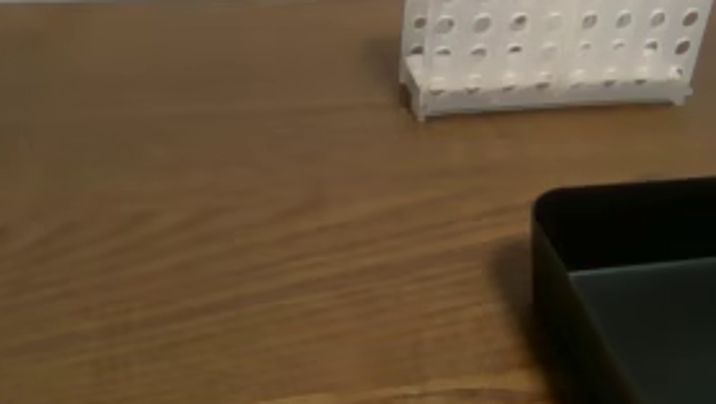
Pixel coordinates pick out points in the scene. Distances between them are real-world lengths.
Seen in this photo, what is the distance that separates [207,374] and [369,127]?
0.199 metres

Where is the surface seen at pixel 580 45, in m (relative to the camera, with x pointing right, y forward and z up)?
(0.133, 0.488, 0.094)

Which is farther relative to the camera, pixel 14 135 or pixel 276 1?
pixel 276 1

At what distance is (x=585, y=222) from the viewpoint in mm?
370

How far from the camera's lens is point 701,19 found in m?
0.489

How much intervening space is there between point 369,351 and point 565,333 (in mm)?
78

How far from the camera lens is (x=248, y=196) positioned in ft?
1.391

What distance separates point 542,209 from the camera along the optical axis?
14.22 inches

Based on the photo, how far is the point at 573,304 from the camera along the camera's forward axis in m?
0.322

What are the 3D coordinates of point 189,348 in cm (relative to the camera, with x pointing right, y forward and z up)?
(-6.7, 34.2, -5.7)

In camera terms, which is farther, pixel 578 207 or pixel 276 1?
pixel 276 1

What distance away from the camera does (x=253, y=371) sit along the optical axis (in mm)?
333

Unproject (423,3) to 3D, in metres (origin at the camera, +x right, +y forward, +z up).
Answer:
(0.038, 0.473, 0.115)

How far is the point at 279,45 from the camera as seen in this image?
1.841 ft

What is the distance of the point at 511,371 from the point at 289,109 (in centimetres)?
22.2

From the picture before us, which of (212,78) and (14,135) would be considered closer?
(14,135)

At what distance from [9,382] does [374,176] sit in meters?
0.202

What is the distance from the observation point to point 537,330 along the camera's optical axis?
0.358 meters

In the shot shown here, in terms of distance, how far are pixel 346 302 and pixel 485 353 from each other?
63 mm

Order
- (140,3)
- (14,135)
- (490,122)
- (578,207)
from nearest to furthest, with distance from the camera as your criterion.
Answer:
(578,207) < (14,135) < (490,122) < (140,3)

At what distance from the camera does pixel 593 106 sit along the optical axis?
20.44 inches

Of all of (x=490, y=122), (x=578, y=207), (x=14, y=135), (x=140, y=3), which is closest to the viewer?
(x=578, y=207)

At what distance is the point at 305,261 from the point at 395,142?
4.46 inches
